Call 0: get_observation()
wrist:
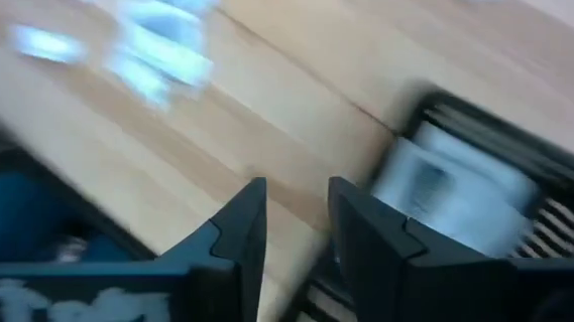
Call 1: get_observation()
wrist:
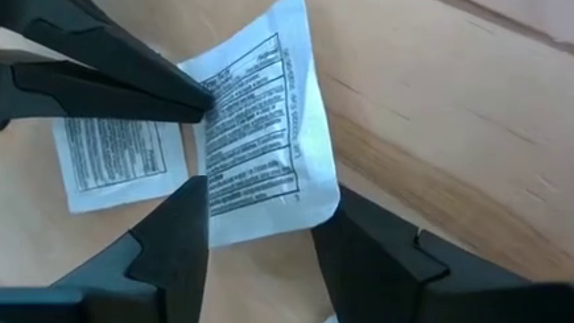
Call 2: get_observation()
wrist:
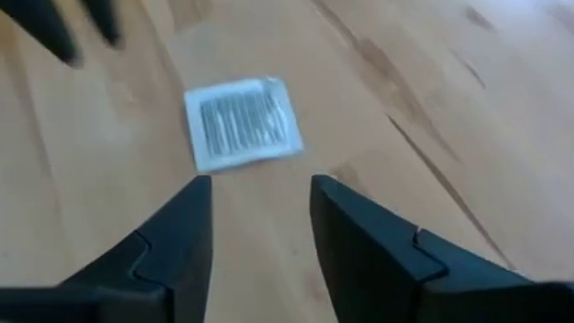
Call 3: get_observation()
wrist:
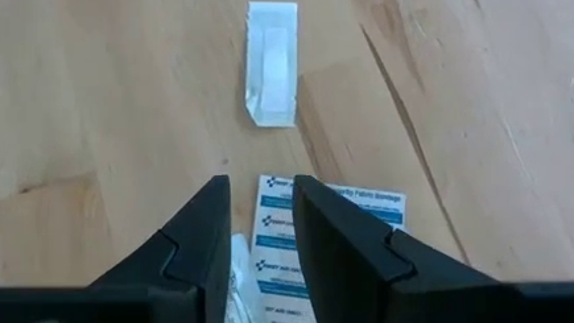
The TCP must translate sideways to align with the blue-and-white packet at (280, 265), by 0.9 cm right.
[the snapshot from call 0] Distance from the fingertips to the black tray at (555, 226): 15.8 cm.
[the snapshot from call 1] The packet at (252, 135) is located 1.8 cm from the end effector's fingertips.
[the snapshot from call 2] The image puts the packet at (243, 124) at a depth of 23.3 cm.
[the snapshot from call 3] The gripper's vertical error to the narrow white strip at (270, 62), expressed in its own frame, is 1.6 cm up.
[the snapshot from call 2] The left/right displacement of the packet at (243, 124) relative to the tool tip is 0.4 cm left.
